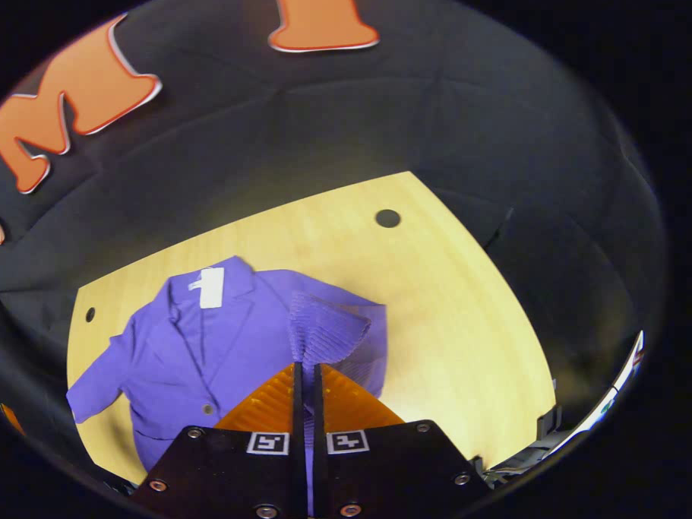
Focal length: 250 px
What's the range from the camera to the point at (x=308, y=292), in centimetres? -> 38.1 cm
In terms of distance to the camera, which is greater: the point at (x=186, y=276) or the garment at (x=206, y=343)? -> The point at (x=186, y=276)
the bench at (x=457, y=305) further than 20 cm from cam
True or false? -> True
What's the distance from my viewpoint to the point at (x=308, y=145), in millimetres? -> 384 mm
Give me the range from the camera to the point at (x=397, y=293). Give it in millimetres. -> 374 mm
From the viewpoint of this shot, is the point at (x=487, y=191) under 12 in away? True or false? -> False
